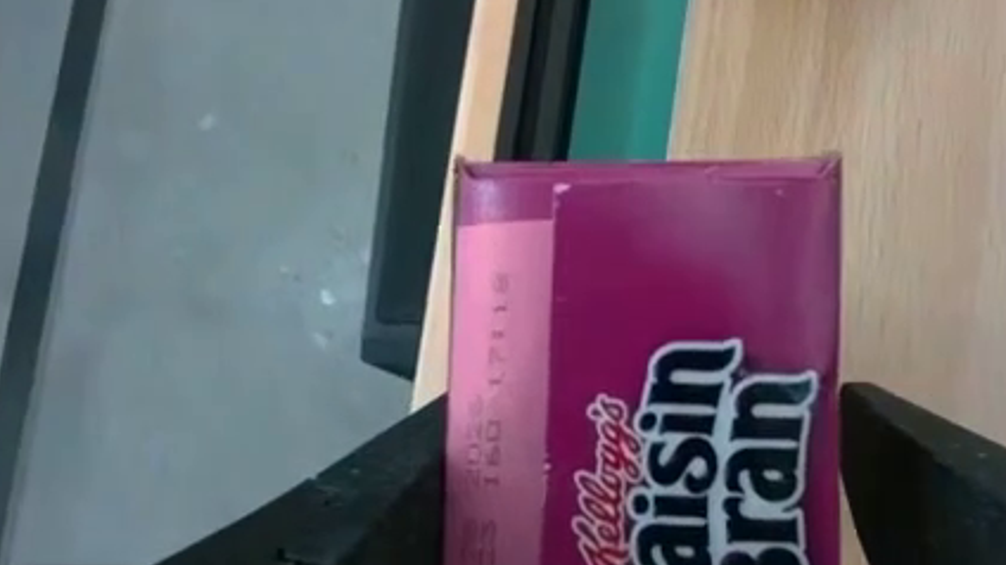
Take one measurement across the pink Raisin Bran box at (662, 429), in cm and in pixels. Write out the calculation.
Actual span ≈ 3.8 cm
Opposite edges: (449, 429), (836, 429)
Span in the image = 836 − 449 = 387 px
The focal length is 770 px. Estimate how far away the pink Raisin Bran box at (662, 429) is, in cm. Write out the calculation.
Depth = focal length × actual span / span in the image = 770 × 3.8 / 387 = 7.6 cm
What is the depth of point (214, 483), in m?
1.159
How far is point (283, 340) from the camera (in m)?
1.167
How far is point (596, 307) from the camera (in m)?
0.075
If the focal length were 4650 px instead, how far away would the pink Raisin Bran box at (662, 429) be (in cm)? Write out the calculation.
Depth = focal length × actual span / span in the image = 4650 × 3.8 / 387 = 45.7 cm
